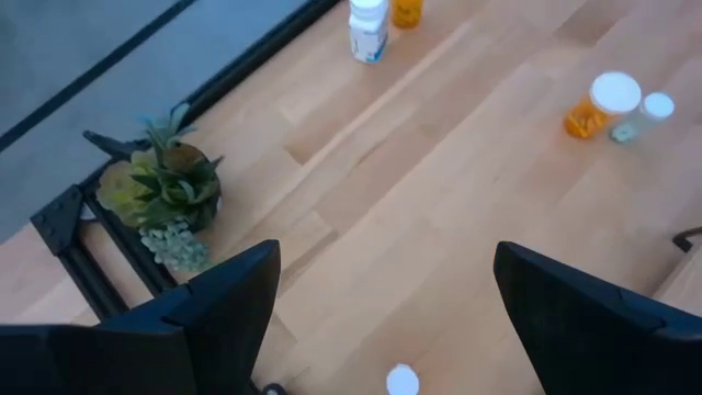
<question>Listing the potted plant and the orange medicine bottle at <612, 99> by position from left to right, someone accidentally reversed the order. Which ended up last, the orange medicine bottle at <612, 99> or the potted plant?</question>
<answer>The potted plant</answer>
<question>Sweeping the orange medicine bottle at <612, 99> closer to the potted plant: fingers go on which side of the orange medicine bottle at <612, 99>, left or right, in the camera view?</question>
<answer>Right</answer>
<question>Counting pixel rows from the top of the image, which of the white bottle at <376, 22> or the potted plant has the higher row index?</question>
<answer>The potted plant</answer>
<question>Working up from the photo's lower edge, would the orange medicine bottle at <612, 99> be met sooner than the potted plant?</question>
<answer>No</answer>
